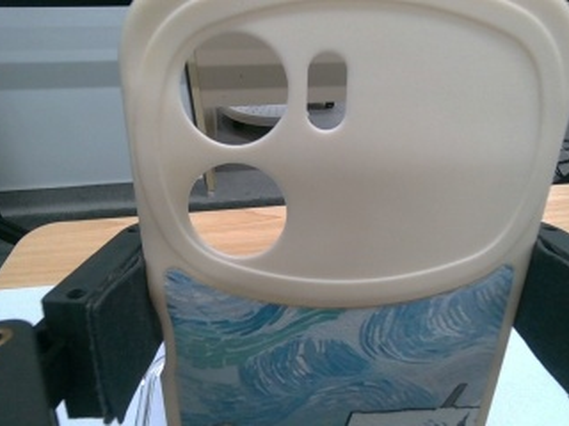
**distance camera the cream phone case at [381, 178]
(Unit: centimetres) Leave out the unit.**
6.8

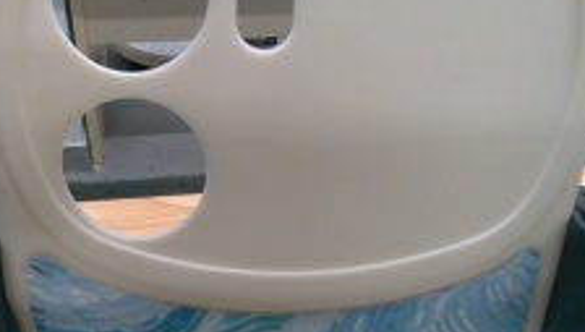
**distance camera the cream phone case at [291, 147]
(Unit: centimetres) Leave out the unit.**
7.0

